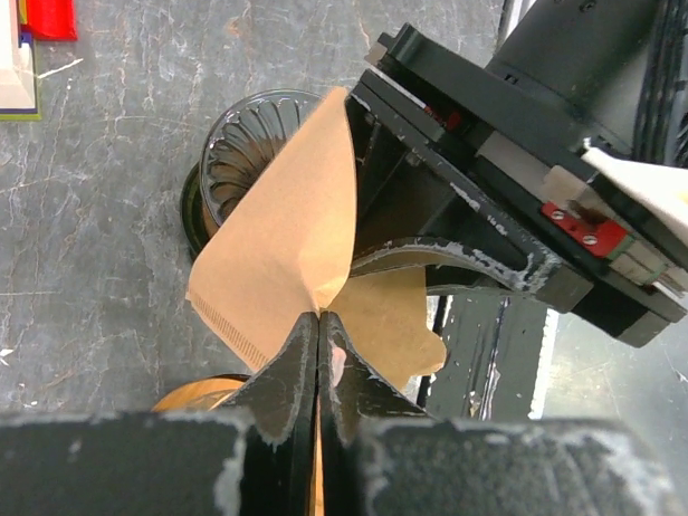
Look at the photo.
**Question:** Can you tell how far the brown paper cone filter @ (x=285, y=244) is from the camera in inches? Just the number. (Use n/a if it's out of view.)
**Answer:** 5.9

